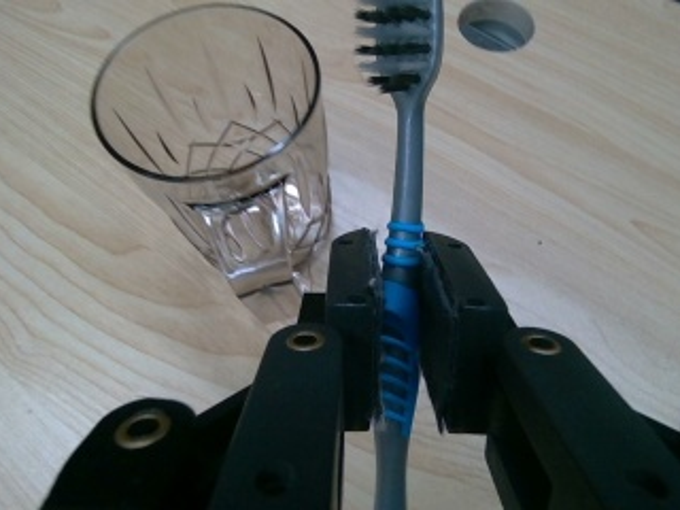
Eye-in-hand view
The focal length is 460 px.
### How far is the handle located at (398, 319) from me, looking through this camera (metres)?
0.095

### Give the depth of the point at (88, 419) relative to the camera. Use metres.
0.214

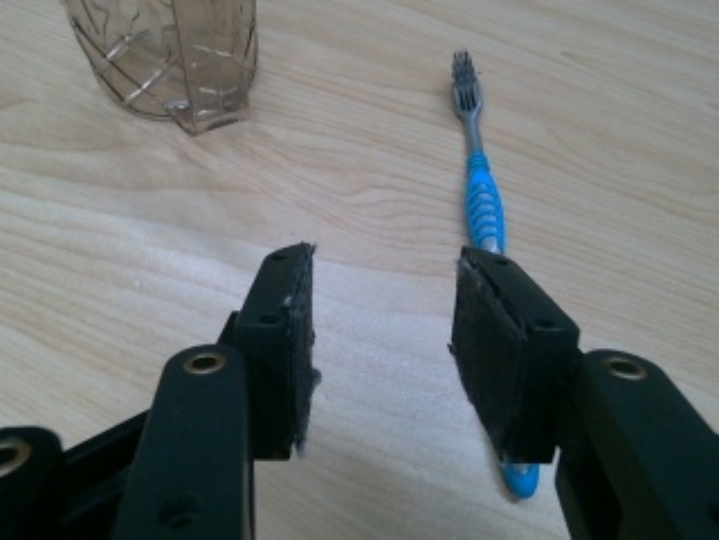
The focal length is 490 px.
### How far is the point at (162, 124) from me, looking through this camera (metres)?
0.204

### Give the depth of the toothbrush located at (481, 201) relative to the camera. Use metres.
0.184

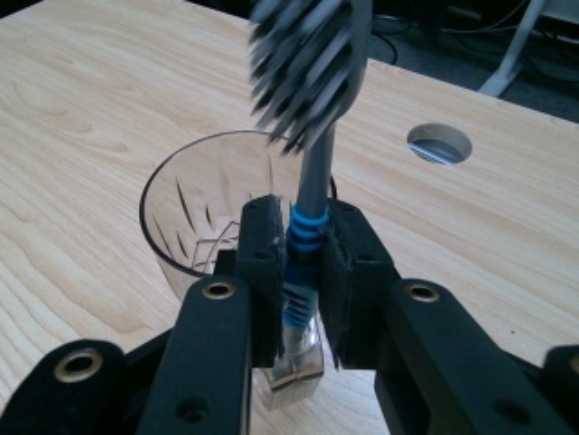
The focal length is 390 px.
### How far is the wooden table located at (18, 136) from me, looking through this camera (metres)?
0.337

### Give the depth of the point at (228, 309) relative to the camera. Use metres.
0.068

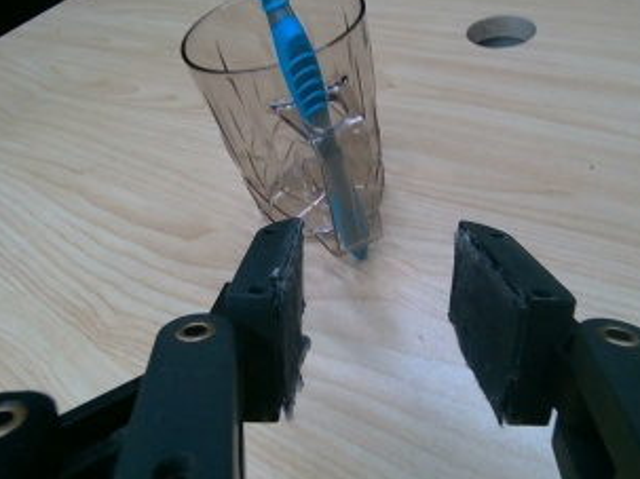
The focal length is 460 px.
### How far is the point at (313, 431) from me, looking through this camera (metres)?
0.178

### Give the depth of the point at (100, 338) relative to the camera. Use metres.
0.231

